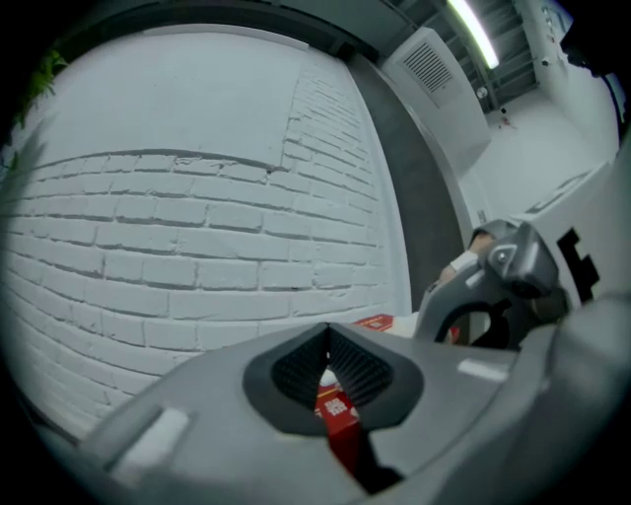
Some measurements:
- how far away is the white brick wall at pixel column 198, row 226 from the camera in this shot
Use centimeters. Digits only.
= 26.0
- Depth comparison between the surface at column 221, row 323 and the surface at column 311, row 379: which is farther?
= surface at column 221, row 323
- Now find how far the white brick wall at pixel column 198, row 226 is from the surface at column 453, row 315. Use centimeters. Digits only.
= 41.1
